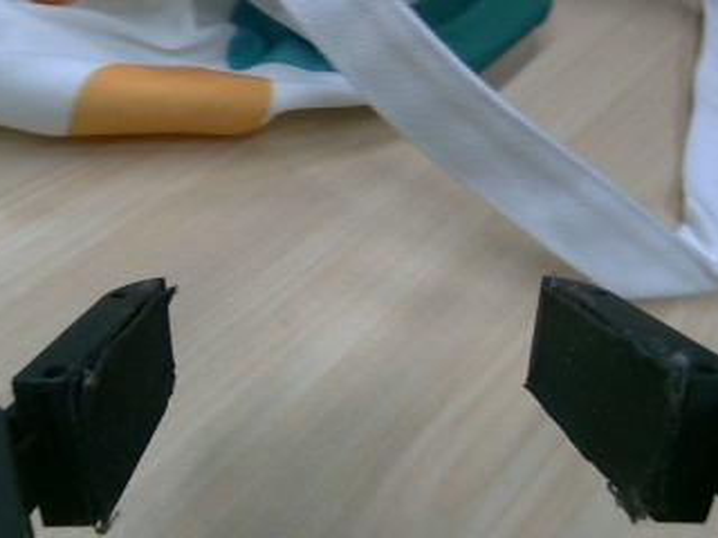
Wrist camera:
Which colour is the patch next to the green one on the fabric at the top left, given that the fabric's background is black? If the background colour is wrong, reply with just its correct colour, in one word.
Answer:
White
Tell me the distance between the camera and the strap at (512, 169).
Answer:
Close to 148 millimetres.
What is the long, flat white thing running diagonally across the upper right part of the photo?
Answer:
It is a fabric strap.
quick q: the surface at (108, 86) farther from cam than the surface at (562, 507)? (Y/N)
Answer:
Y
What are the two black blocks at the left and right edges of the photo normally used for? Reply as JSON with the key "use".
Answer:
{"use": "gripping and holding objects"}
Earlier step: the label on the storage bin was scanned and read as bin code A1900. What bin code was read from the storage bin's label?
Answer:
The bin code read from the label was A1900.
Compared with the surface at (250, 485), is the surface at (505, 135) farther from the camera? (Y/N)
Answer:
Y
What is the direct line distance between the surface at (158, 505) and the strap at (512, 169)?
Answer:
It's about 132 millimetres.
